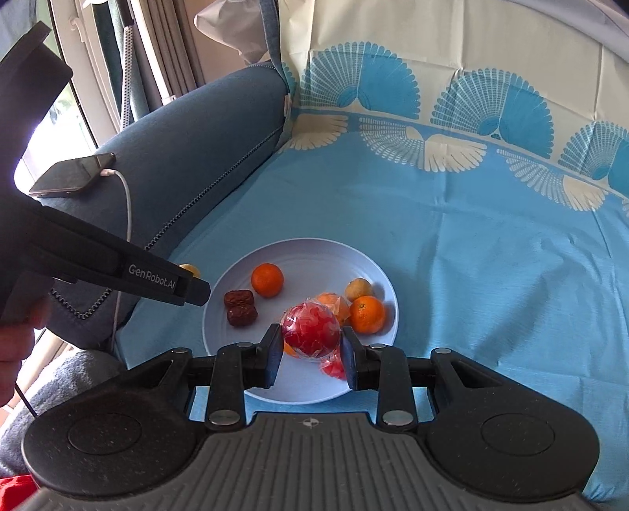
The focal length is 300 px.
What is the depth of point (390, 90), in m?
0.507
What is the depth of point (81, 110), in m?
0.705
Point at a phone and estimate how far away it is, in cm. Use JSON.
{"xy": [66, 178], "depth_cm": 27.4}
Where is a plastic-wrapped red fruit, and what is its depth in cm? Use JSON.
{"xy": [311, 329], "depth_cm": 12.5}
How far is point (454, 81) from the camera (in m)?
0.442
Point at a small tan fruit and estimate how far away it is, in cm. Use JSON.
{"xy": [359, 288], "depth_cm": 29.5}
